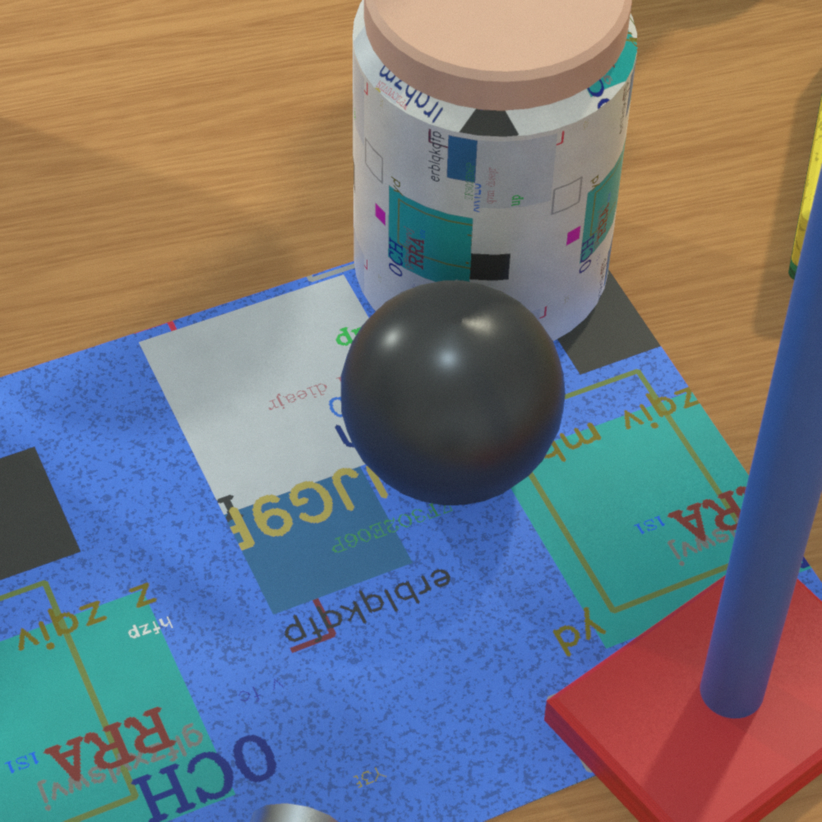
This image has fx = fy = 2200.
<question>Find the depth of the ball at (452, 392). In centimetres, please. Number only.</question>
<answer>61.8</answer>
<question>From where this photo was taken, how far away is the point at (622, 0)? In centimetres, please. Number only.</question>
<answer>62.5</answer>
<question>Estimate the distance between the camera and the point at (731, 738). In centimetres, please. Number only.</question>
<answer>60.2</answer>
